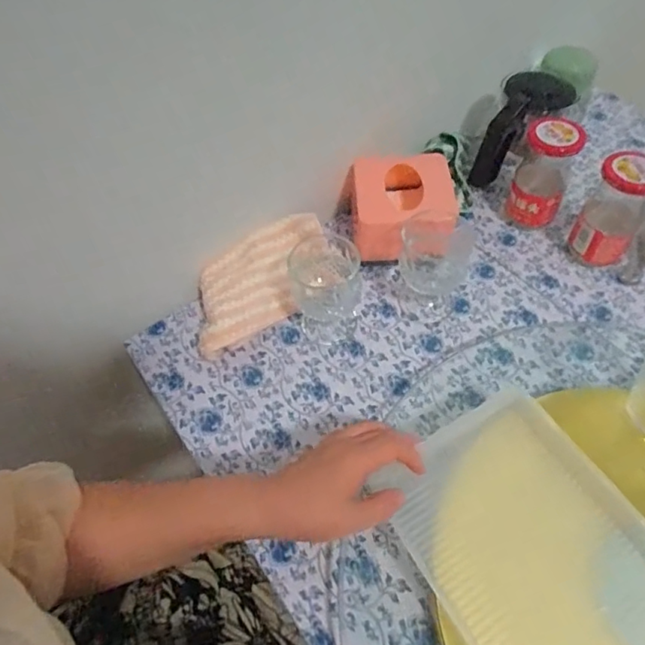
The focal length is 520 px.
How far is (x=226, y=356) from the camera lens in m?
0.55

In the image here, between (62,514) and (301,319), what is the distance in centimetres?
29.7

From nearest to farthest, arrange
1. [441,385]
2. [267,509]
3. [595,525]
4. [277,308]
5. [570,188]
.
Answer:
[267,509] → [595,525] → [441,385] → [277,308] → [570,188]

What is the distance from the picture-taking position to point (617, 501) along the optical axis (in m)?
0.41

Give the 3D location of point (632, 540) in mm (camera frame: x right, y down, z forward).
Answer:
(230, 161, 396)

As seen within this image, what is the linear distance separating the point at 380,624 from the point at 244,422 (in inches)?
8.06

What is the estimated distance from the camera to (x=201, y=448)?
0.50 meters

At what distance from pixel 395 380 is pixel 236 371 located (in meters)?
0.16

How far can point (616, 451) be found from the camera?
0.50 m

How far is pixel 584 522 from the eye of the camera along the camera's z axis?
1.340 ft

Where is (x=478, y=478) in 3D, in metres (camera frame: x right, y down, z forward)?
(0.126, 0.125, 0.429)

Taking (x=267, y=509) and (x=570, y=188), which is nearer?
(x=267, y=509)

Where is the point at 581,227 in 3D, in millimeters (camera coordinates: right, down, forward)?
(287, -106, 570)

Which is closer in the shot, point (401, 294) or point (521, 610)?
point (521, 610)

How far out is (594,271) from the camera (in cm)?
58.9

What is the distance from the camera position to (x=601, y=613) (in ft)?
1.25

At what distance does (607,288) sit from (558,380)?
140 millimetres

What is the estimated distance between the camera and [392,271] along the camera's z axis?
0.60 m

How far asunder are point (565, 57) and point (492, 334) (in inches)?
15.02

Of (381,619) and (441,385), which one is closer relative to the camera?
(381,619)

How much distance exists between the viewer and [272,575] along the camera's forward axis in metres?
0.44

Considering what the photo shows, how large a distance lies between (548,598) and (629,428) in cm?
19.0

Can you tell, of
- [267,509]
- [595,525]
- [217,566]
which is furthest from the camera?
[217,566]
